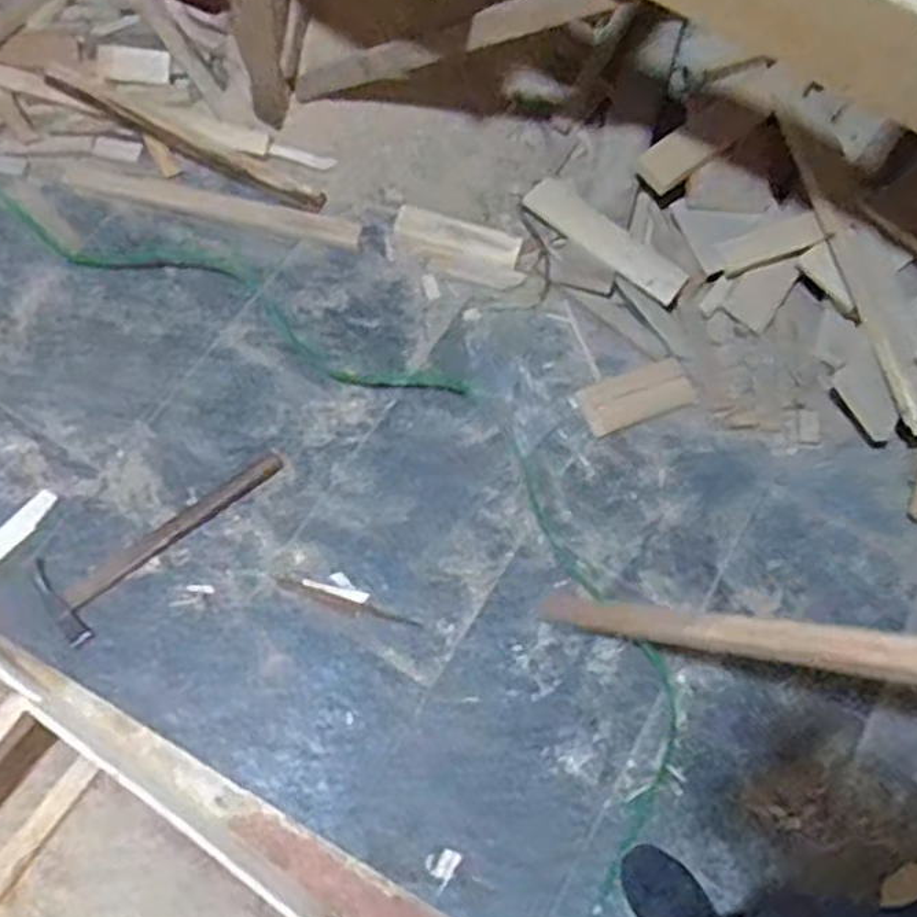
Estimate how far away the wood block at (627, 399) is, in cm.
153.1
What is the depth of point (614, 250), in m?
1.557
